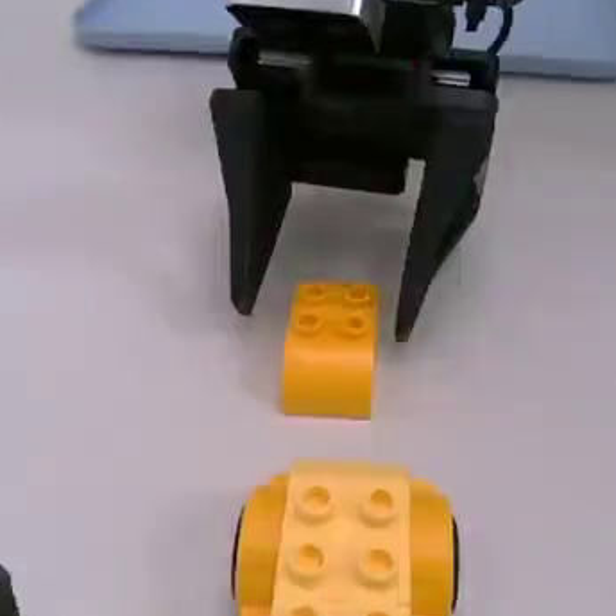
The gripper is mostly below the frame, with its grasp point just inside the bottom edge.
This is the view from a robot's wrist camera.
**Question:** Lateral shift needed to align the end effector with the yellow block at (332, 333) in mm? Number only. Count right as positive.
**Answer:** -9

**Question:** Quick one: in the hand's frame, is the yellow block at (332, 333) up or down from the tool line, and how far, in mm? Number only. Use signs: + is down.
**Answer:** 31

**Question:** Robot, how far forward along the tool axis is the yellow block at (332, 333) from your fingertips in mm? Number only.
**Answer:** 153

